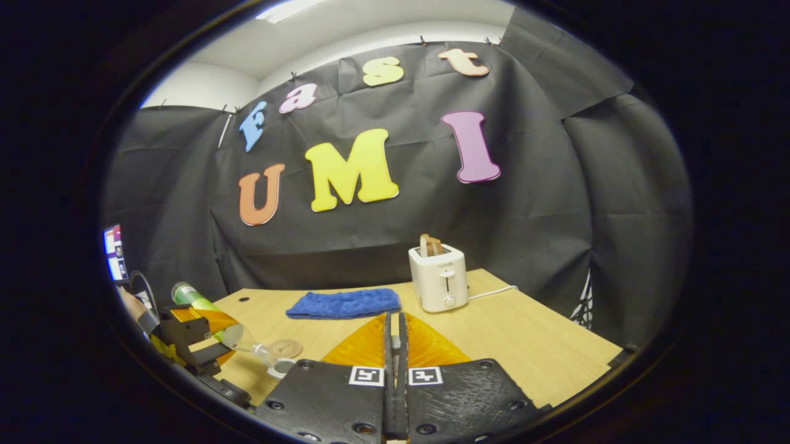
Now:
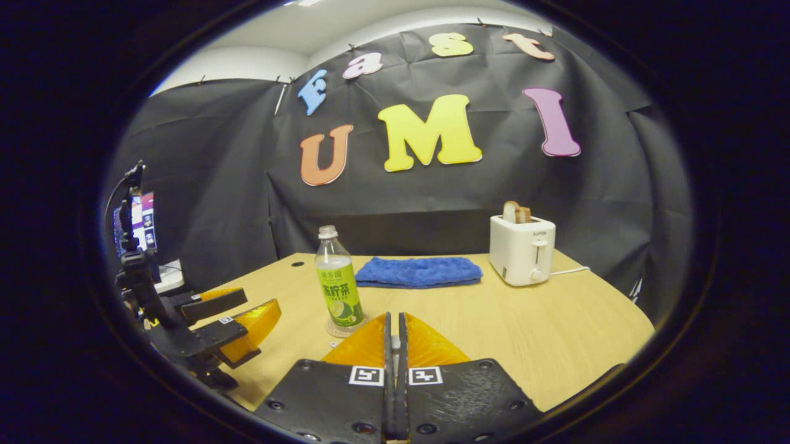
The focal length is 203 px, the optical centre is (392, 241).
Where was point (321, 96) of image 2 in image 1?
[259, 131]
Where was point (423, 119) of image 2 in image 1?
[345, 158]
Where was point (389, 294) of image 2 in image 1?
[318, 325]
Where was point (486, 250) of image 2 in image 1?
[410, 279]
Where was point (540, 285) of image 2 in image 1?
[458, 310]
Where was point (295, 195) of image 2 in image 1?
[235, 233]
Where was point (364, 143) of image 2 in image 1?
[294, 183]
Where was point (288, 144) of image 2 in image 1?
[229, 181]
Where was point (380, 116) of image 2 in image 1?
[307, 155]
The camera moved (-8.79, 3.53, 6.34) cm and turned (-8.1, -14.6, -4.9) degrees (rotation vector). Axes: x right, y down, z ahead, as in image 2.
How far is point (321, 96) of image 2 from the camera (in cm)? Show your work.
Same point in image 1: (259, 131)
Lens distortion: too large to triangulate
Depth by eye: about 83.6 cm
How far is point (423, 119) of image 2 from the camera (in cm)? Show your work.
Same point in image 1: (345, 158)
Lens distortion: too large to triangulate
Depth by eye: about 66.7 cm
